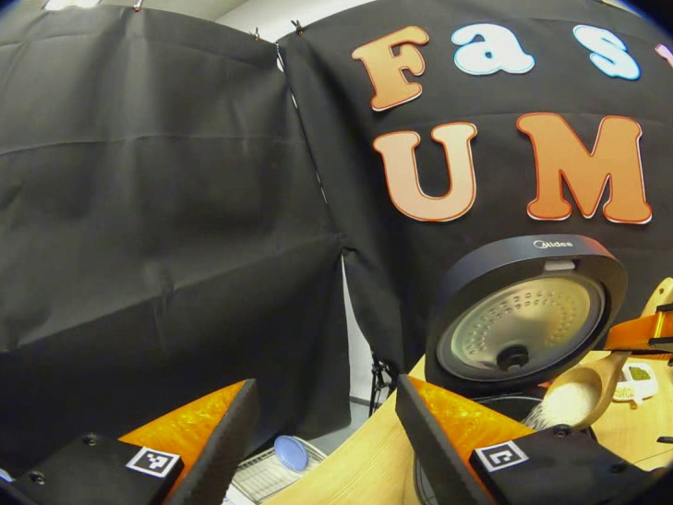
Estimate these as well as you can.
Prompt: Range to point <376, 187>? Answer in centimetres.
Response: Around 98.5 centimetres

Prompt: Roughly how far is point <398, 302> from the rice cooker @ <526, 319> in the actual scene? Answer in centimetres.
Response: Around 84.3 centimetres

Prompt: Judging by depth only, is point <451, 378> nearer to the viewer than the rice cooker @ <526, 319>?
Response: No

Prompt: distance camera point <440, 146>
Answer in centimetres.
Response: Around 76.3 centimetres

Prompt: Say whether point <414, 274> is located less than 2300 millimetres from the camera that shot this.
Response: Yes

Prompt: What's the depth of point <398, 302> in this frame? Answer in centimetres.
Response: Around 109.2 centimetres

